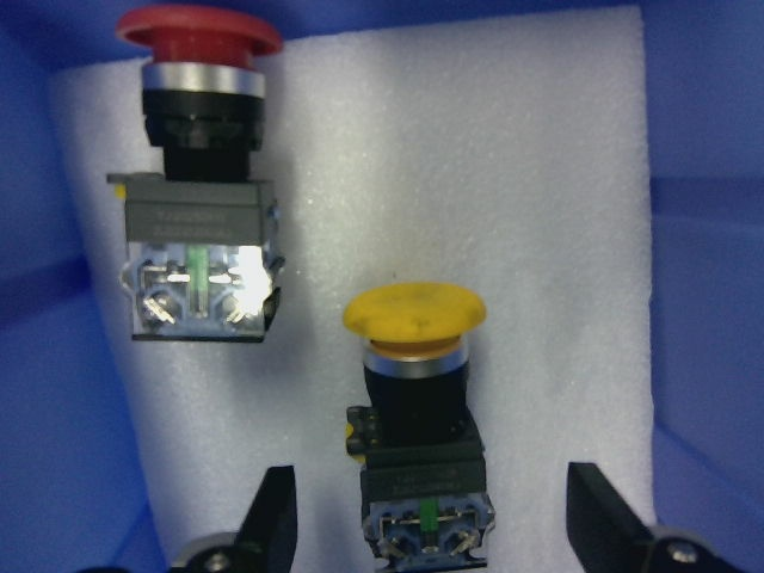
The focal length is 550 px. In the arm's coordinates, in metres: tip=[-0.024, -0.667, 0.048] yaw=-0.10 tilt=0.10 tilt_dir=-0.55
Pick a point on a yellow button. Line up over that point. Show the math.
Yellow button: pixel (417, 407)
Spot straight below the gripper: (428, 487)
Error right in the picture: about -0.003 m
Error up in the picture: about 0.026 m
Picture right, in the arm's axes = (cos(yaw), sin(yaw)) = (cos(-0.10), sin(-0.10)) = (0.995, -0.100)
Picture up, in the arm's axes = (-sin(yaw), cos(yaw)) = (0.100, 0.995)
Move = error right * picture right + error up * picture up = -0.003 * (0.995, -0.100) + 0.026 * (0.100, 0.995) = (0.000, 0.026) m
New position = tip + move = (-0.024, -0.667) + (0.000, 0.026) = (-0.024, -0.641) m
Distance to move = sqrt(0.000^2 + 0.026^2) = 0.026 m
Lined up before moving (within 0.02 m)? 0.026 >= 0.02, so no
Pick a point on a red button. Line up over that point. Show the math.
Red button: pixel (201, 179)
Spot straight below the gripper: (428, 487)
Error right in the picture: about -0.056 m
Error up in the picture: about 0.089 m
Picture right, in the arm's axes = (cos(yaw), sin(yaw)) = (cos(-0.10), sin(-0.10)) = (0.995, -0.100)
Picture up, in the arm's axes = (-sin(yaw), cos(yaw)) = (0.100, 0.995)
Move = error right * picture right + error up * picture up = -0.056 * (0.995, -0.100) + 0.089 * (0.100, 0.995) = (-0.047, 0.094) m
New position = tip + move = (-0.024, -0.667) + (-0.047, 0.094) = (-0.071, -0.573) m
Distance to move = sqrt((-0.047)^2 + 0.094^2) = 0.105 m
Lined up before moving (within 0.02 m)? 0.105 >= 0.02, so no
